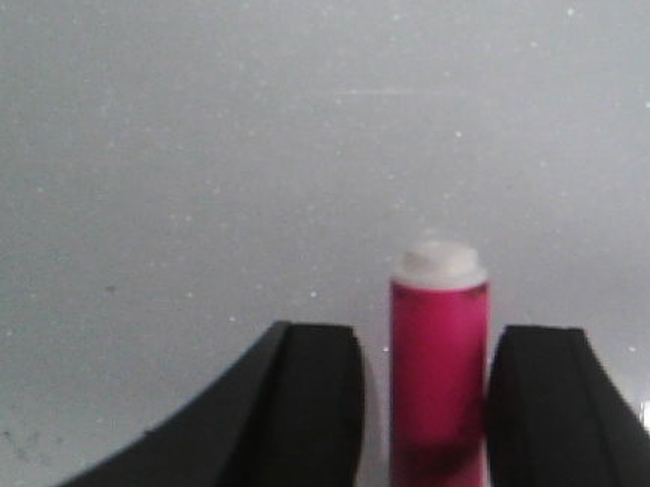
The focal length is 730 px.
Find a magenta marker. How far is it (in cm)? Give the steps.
Position in the image: (440, 395)
Edge pixels: (390, 425), (483, 425)
Apparent size = 483 − 390 = 93 px
Physical size ≈ 1.5 cm
Distance = focal length × physical size ÷ apparent size = 730 × 1.5 ÷ 93 = 11.8 cm
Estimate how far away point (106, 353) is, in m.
0.126
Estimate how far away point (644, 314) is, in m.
0.126
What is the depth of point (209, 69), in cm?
12.1
